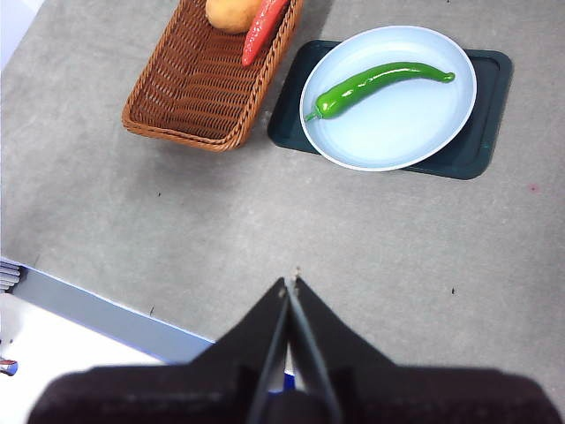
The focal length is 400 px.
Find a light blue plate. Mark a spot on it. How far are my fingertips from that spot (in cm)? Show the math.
Where the fingertips would meet: at (289, 287), depth ≈ 13.4 cm
Light blue plate: at (397, 127), depth ≈ 46.4 cm
Ahead = object depth − fingertip depth = 46.4 − 13.4 = 33.0 cm
Right of the fingertips ≈ 12.6 cm
Down from the fingertips ≈ -12.3 cm
Straight-line distance = √(ahead² + right² + down²) = √(33.0² + 12.6² + (-12.3)²) = 37.4 cm
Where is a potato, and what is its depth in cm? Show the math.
Location: (232, 17)
Edges: (207, 16), (253, 16)
Span in the image = 253 − 207 = 46 px
Actual span ≈ 6.5 cm
Depth = focal length × actual span ÷ span in the image = 400 × 6.5 ÷ 46 = 56.5 cm
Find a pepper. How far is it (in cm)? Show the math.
Location: (351, 90)
Edges: (315, 104), (434, 67)
Span in the image = √((434 − 315)² + (104 − 67)²) = 125 px
Actual span ≈ 14.1 cm
Depth = focal length × actual span ÷ span in the image = 400 × 14.1 ÷ 125 = 45.1 cm
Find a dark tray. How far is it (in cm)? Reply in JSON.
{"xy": [463, 159], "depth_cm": 42.9}
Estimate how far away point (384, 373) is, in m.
0.06
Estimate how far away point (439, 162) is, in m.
0.44
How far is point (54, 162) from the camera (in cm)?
64.0
